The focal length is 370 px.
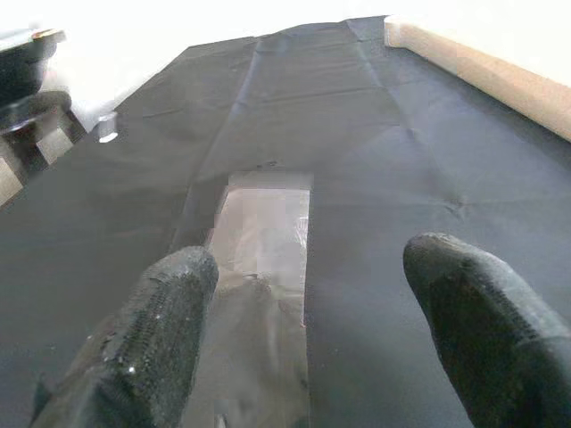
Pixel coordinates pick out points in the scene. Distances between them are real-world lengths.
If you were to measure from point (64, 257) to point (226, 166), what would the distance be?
14.6cm

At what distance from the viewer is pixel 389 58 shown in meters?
0.52

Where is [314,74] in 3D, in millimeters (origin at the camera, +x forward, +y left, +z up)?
(511, -37, 196)

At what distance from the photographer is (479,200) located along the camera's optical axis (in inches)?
9.33

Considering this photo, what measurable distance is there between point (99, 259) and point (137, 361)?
22.0 cm

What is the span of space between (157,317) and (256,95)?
0.44m

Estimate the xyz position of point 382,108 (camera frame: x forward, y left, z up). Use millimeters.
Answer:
(380, -98, 110)

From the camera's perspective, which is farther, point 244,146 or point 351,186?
point 244,146

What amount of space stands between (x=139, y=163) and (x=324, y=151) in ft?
0.61

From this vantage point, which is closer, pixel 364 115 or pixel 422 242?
pixel 422 242

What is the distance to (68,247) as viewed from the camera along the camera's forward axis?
0.886 feet

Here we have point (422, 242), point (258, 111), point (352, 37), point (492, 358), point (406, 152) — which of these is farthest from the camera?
point (352, 37)

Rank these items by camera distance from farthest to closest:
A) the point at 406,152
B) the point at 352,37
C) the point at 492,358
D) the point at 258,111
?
the point at 352,37 → the point at 258,111 → the point at 406,152 → the point at 492,358

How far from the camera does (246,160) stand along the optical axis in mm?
333

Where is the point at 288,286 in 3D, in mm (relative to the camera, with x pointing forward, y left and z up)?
(184, 0, -37)

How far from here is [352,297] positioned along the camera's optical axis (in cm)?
17.7

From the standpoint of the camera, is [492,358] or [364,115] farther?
[364,115]

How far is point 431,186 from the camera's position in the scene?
0.26 metres

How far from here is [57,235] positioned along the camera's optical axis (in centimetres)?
28.6

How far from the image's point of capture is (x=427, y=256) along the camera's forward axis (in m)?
0.09

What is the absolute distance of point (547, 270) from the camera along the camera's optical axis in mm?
182

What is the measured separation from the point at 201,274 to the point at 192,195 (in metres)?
0.22

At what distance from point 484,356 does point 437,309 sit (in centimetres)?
1.5
